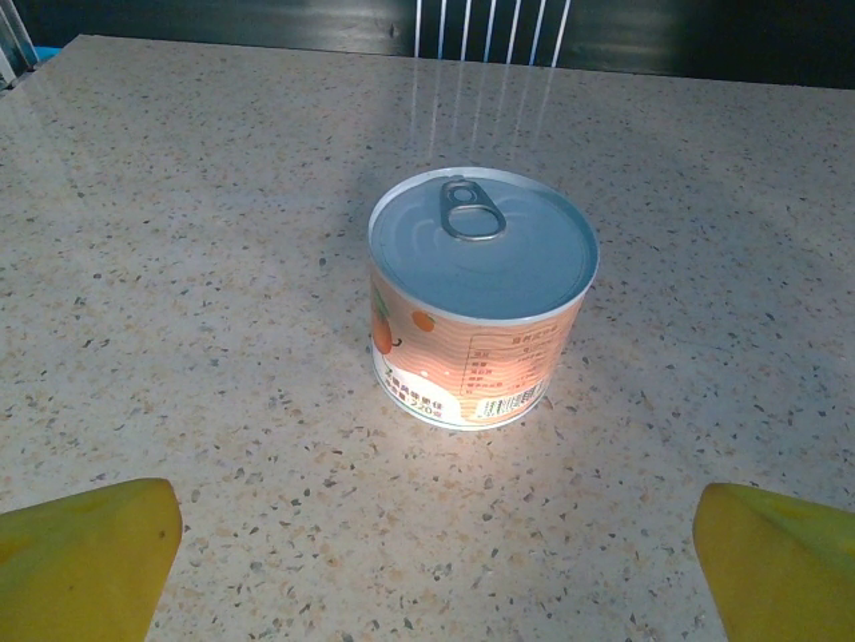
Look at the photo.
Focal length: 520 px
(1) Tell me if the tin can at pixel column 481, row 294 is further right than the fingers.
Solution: yes
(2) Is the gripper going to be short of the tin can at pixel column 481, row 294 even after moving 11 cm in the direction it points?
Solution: no
